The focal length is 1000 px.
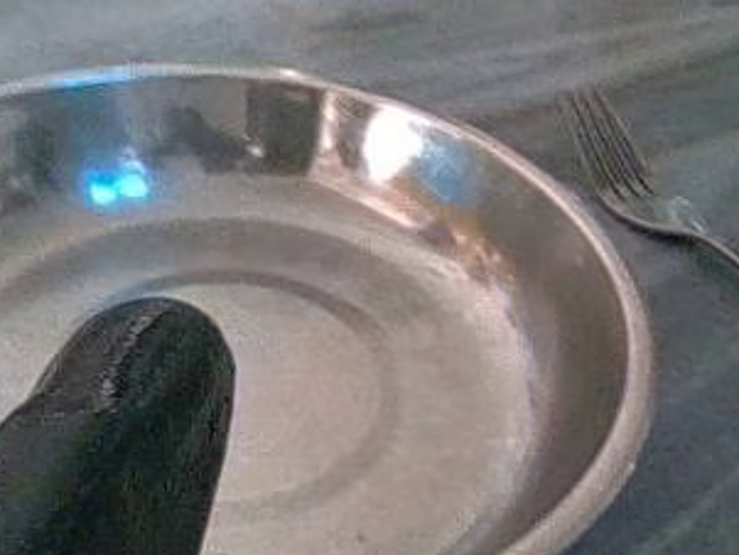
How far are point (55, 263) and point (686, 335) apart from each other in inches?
5.69

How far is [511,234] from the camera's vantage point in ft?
0.763

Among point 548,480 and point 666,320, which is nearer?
point 548,480

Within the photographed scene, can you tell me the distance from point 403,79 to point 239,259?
0.114 meters

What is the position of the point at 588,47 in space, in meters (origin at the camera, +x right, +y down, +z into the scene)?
(0.080, -0.084, 0.360)

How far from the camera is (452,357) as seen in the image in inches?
8.52

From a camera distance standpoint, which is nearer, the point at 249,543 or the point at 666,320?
the point at 249,543

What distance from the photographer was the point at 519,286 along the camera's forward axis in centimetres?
22.7

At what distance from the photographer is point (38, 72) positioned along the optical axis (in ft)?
0.965

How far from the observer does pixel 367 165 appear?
9.69 inches

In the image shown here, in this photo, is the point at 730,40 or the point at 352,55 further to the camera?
the point at 730,40

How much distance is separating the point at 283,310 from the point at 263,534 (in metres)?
0.058

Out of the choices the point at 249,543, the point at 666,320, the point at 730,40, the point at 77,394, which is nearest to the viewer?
the point at 77,394

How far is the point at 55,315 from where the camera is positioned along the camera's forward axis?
8.25 inches

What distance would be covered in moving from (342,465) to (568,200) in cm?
8.1

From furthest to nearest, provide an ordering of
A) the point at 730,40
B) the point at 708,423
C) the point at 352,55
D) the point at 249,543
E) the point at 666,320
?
the point at 730,40 > the point at 352,55 > the point at 666,320 > the point at 708,423 > the point at 249,543

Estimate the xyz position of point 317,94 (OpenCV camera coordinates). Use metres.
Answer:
(-0.012, -0.044, 0.245)

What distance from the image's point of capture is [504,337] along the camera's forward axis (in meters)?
0.220

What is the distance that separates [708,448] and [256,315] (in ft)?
0.335

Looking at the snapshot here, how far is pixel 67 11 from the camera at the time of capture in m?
0.328

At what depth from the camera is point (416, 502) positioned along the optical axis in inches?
7.38

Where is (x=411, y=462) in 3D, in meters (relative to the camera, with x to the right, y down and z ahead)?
(0.008, 0.036, 0.195)

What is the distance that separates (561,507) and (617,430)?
0.023m
